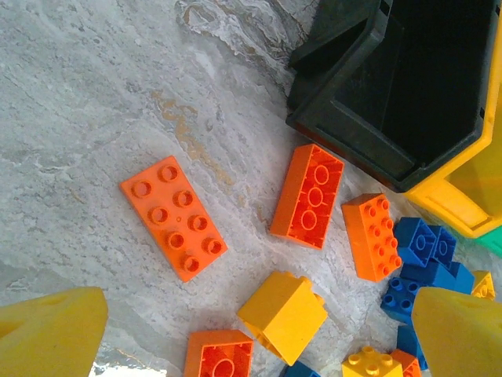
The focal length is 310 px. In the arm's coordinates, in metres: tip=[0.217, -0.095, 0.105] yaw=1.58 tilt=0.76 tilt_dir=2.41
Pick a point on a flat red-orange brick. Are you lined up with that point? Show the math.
Flat red-orange brick: pixel (174, 217)
Going straight down, the gripper lands at: (173, 266)
Gap right in the picture: about 0.000 m
Gap up in the picture: about 0.026 m
Picture right, in the arm's axes = (cos(yaw), sin(yaw)) = (cos(1.58), sin(1.58)) = (-0.009, 1.000)
Picture up, in the arm's axes = (-sin(yaw), cos(yaw)) = (-1.000, -0.009)
Move = gap right * picture right + gap up * picture up = 0.000 * (-0.009, 1.000) + 0.026 * (-1.000, -0.009) = (-0.026, 0.000) m
Goal = tip + move = (0.217, -0.095) + (-0.026, 0.000) = (0.191, -0.095) m
Distance to move = sqrt((-0.026)^2 + 0.000^2) = 0.026 m
Lined up (within 0.02 m)? 0.026 >= 0.02, so no
